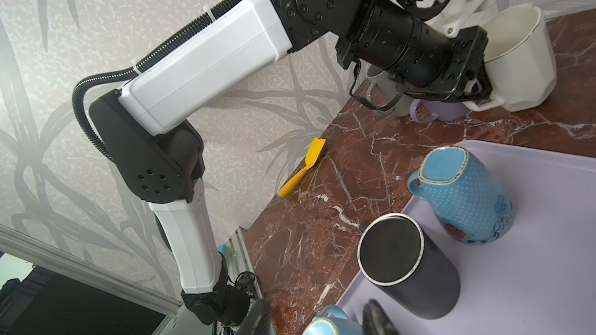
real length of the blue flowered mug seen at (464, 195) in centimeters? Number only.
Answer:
11.9
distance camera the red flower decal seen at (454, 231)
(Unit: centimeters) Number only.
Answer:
30.3
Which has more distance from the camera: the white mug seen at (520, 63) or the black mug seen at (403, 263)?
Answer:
white mug
